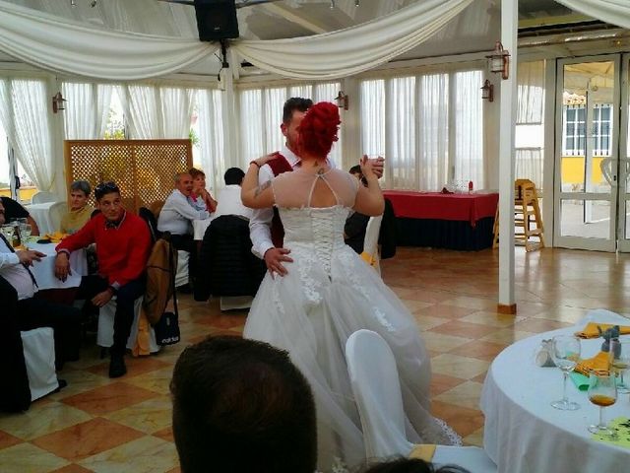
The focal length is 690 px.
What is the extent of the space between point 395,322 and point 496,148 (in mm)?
7645

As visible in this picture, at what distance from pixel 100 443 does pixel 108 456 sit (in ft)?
0.58

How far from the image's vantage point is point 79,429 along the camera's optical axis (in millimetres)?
3797

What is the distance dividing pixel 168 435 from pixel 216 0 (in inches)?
158

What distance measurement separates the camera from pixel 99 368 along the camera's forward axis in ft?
16.0

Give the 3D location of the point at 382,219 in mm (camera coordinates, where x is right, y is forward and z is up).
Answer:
(561, 5711, 143)

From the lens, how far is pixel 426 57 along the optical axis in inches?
425

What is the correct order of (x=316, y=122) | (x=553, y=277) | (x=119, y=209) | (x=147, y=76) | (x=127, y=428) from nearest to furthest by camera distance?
1. (x=316, y=122)
2. (x=127, y=428)
3. (x=119, y=209)
4. (x=147, y=76)
5. (x=553, y=277)

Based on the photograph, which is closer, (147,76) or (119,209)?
(119,209)

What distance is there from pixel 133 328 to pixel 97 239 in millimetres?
701

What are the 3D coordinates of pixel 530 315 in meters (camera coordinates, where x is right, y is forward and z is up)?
(1.87, 5.98, -0.69)

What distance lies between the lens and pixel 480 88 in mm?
10281

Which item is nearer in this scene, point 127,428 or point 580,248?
point 127,428

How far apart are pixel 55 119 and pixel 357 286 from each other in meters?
9.00

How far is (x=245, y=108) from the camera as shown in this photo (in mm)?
13344

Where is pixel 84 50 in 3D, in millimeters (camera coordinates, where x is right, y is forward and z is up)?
(-1848, 5496, 1486)

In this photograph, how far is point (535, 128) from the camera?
32.7 ft

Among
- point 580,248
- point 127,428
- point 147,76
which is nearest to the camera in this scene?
point 127,428

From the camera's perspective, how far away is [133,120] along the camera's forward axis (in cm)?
1190

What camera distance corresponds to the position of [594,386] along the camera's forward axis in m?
1.95

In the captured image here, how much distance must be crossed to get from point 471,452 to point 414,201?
790 centimetres

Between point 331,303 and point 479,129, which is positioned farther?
point 479,129

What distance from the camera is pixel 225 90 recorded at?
8391 millimetres
